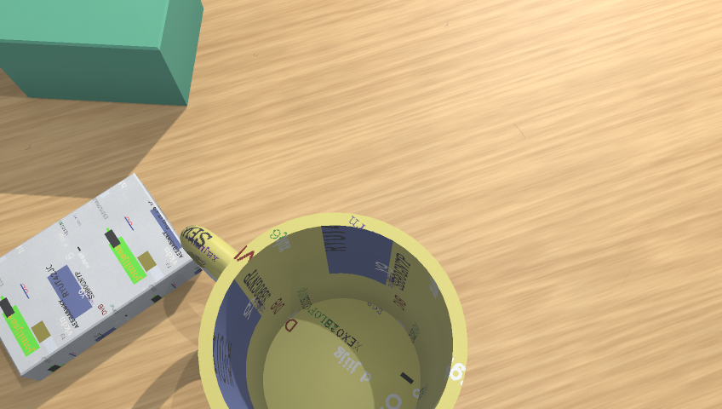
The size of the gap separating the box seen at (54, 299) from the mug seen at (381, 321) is 1.9 cm.
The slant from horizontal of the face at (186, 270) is 90 degrees.
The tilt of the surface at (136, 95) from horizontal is 90 degrees.
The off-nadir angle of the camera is 20 degrees.
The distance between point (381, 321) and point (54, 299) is 15.0 cm.
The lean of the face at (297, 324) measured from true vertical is 90 degrees.
